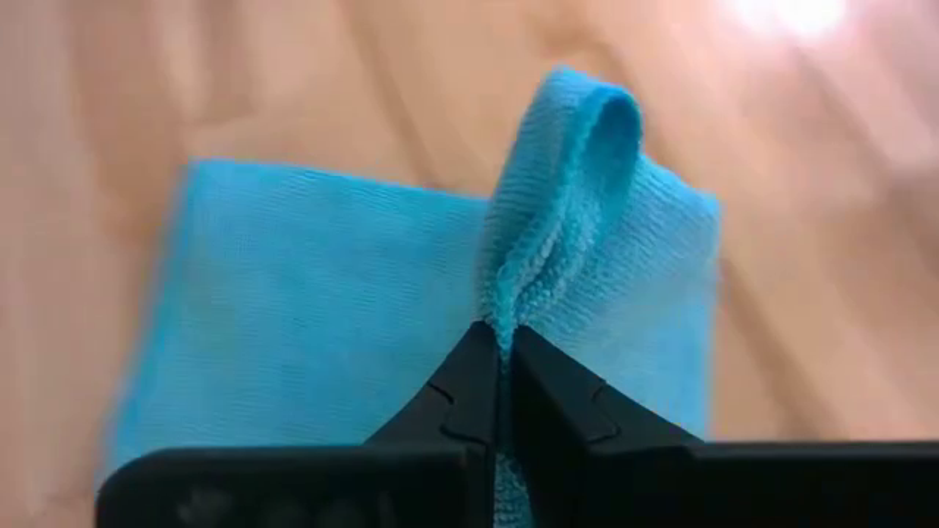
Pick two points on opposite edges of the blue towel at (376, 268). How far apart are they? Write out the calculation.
Real size ≈ 24.7 cm
Opposite edges: (158, 284), (717, 245)
Apparent size = √((717 - 158)² + (284 - 245)²) = 560 px
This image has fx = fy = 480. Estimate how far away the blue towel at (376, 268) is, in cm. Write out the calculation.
Distance = focal length × real size / apparent size = 480 × 24.7 / 560 = 21.2 cm
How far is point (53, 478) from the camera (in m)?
0.183
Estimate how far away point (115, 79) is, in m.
0.231
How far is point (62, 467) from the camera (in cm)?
18.4
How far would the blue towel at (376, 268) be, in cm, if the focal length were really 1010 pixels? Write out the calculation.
Distance = focal length × real size / apparent size = 1010 × 24.7 / 560 = 44.5 cm
